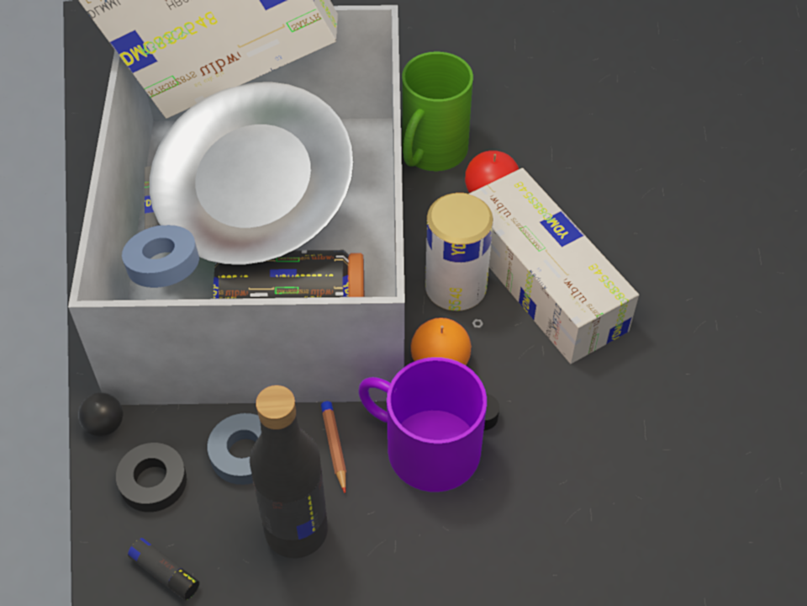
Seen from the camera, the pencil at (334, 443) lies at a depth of 1.16m.
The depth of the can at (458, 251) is 1.18m.
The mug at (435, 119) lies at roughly 1.31m from the camera.
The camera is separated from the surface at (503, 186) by 1.28m.
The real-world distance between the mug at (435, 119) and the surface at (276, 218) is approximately 0.24m.
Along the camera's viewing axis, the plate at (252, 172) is 1.21m out.
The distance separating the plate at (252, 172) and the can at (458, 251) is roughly 0.23m.
